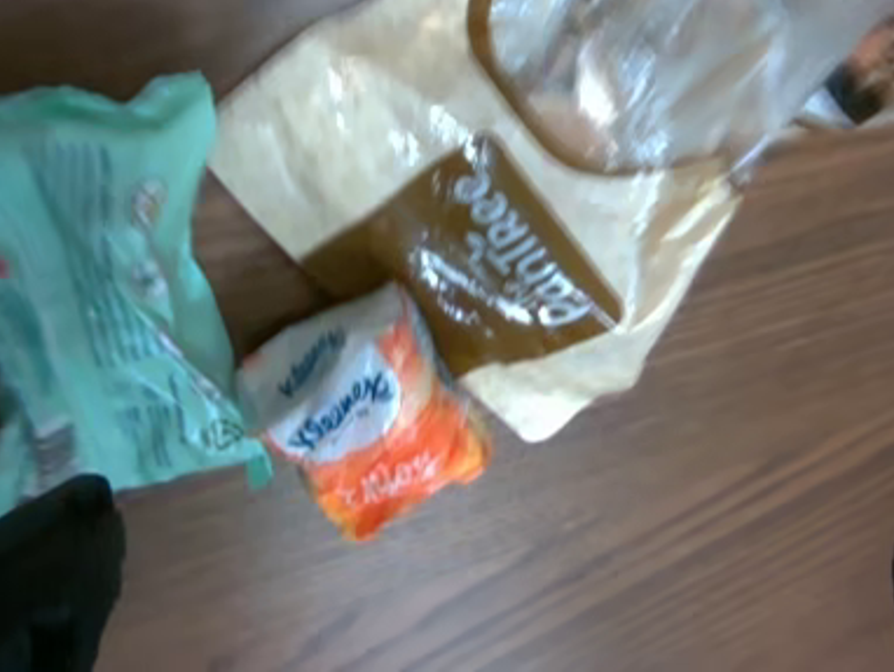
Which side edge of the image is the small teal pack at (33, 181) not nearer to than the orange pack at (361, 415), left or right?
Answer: Right
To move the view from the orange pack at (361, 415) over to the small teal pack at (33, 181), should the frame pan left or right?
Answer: Left
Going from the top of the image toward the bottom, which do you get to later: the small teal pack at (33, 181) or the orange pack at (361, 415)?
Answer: The orange pack
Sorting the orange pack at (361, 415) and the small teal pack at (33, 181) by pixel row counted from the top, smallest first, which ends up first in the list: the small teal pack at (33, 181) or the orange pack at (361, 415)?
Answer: The small teal pack
